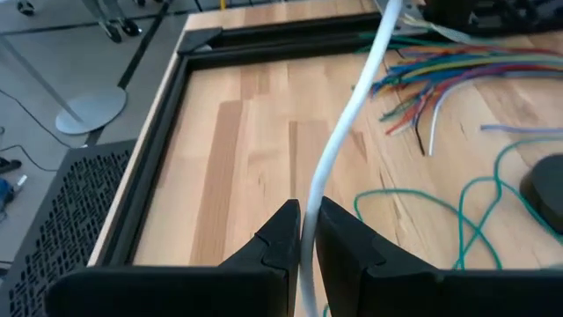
Relative to where the hand is now, is the small black spool at (542, 180) left or right?
right
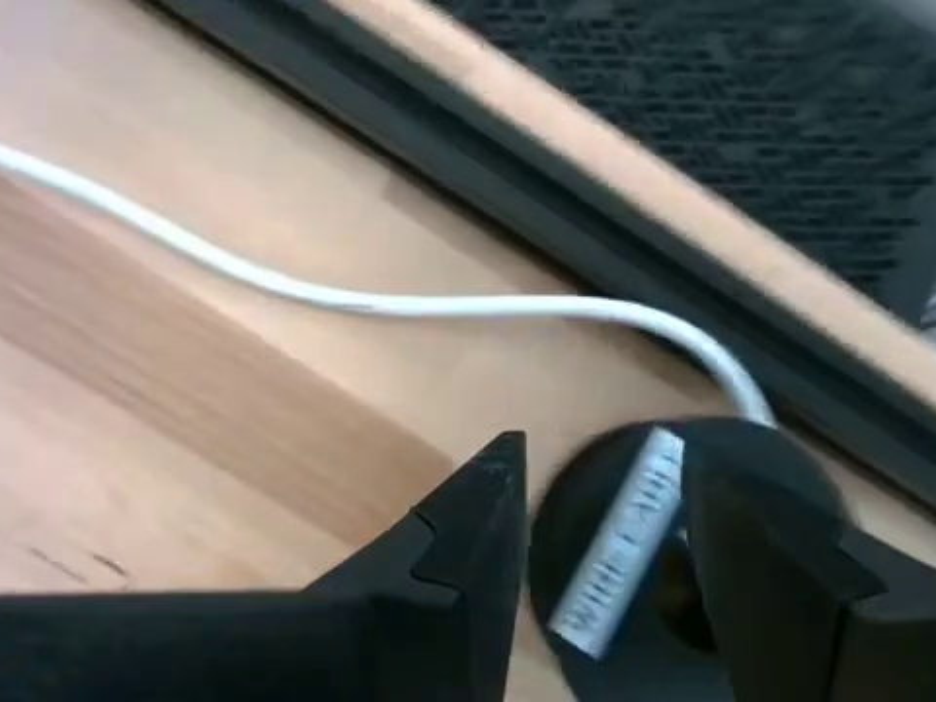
Relative to where the hand is now, is the small round black spool at (660, 662) left or right?
right
